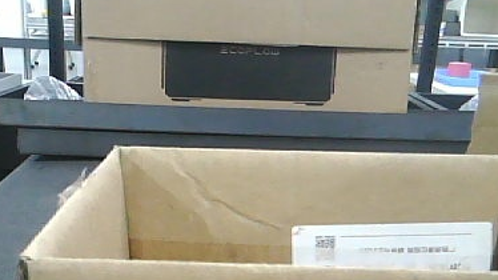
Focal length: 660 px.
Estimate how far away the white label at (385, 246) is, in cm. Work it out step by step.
Actual size ≈ 10.9 cm
Edge pixels: (292, 246), (492, 246)
Size in pixels = 492 - 292 = 200 px
Depth = focal length × actual size / size in pixels = 660 × 10.9 / 200 = 36.0 cm
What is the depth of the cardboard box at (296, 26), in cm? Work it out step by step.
Actual size ≈ 48.4 cm
Edge pixels: (82, 18), (413, 31)
Size in pixels = √((413 - 82)² + (31 - 18)²) = 331 px
Depth = focal length × actual size / size in pixels = 660 × 48.4 / 331 = 96.5 cm
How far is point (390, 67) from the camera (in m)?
0.988
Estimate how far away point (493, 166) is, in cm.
35.9
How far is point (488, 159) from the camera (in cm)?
36.2
